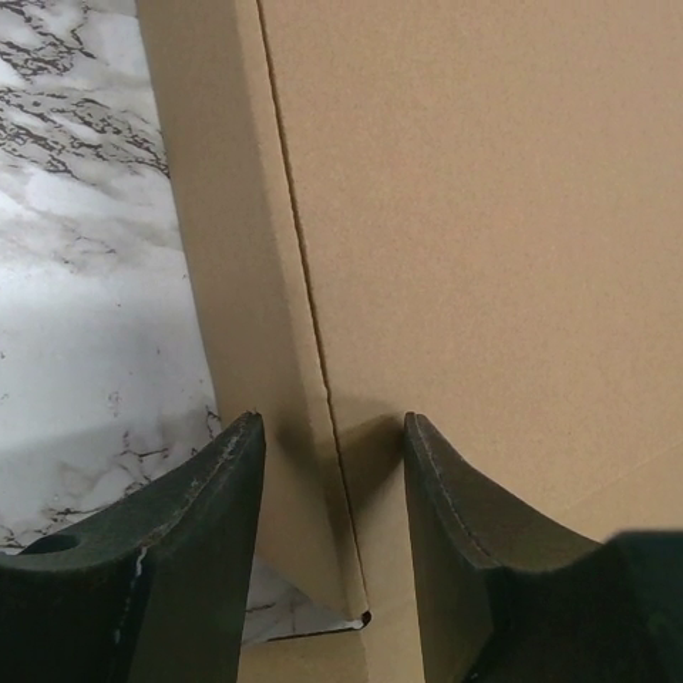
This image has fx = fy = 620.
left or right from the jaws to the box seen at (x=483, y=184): right
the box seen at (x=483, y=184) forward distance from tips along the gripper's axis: 2.2 inches
